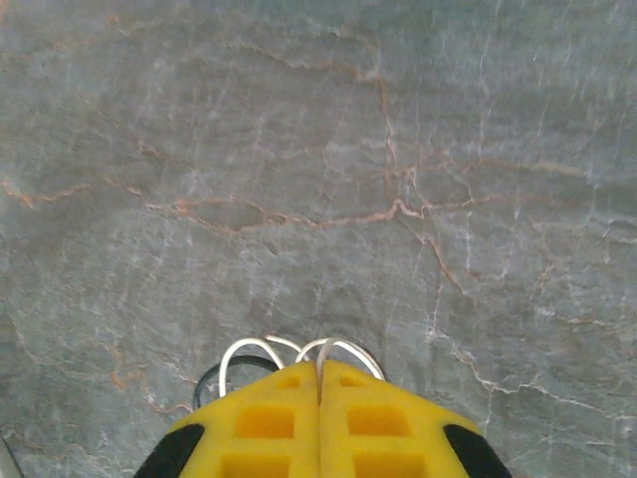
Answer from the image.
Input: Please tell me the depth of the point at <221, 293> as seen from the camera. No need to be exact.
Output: Looks like 19 centimeters.
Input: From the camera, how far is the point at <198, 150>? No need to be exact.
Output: Looks like 22 centimeters.
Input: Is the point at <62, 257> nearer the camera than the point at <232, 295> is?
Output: No.
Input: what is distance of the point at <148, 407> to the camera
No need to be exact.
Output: Roughly 20 centimeters.
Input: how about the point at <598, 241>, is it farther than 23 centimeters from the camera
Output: No.
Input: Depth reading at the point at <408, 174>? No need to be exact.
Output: It's roughly 16 centimeters from the lens.
